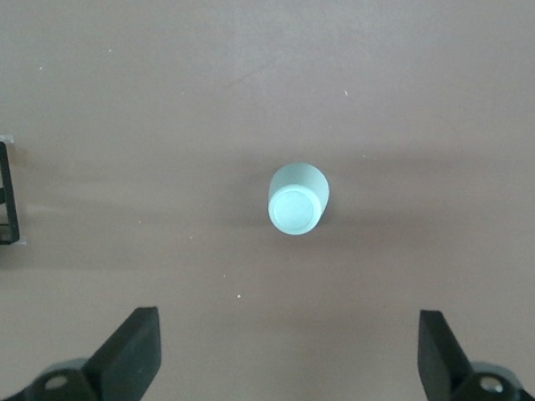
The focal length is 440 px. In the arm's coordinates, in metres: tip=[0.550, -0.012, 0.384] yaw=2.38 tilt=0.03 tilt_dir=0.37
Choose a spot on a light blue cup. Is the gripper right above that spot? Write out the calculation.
Light blue cup: at (299, 186)
Going straight down, the gripper lands at: (316, 163)
Error right in the picture ~ -0.017 m
Error up in the picture ~ -0.012 m
Picture right, in the arm's axes = (cos(yaw), sin(yaw)) = (cos(2.38), sin(2.38)) = (-0.724, 0.690)
Picture up, in the arm's axes = (-sin(yaw), cos(yaw)) = (-0.690, -0.724)
Move = error right * picture right + error up * picture up = -0.017 * (-0.724, 0.690) + (-0.012) * (-0.690, -0.724) = (0.021, -0.003) m
Goal = tip + move = (0.550, -0.012) + (0.021, -0.003) = (0.571, -0.015) m
Distance to move = sqrt(0.021**2 + (-0.003)**2) = 0.021 m
Lined up (within 0.02 m)? 0.021 >= 0.02, so no
